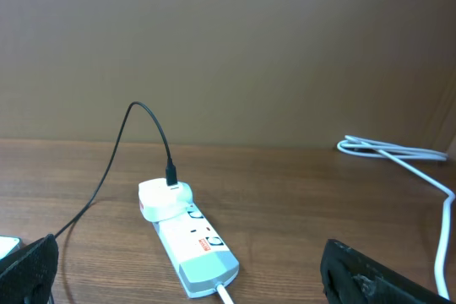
> how far r the fingers from the socket at (192, 245)
A. 1122 mm B. 2455 mm C. 235 mm D. 513 mm
C
